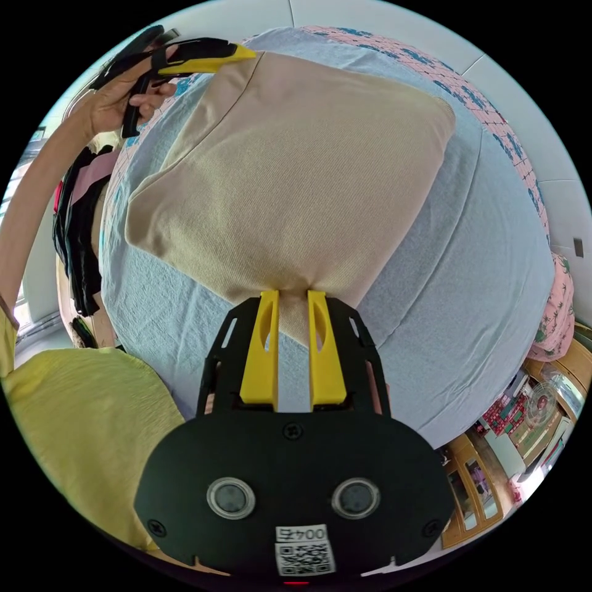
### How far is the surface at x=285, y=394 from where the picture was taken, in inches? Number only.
9.7

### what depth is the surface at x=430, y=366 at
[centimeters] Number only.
21.3

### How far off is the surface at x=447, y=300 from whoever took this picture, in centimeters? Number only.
18.4

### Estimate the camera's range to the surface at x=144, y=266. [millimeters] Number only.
208

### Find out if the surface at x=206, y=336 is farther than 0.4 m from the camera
No.

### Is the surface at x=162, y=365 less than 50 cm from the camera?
Yes.

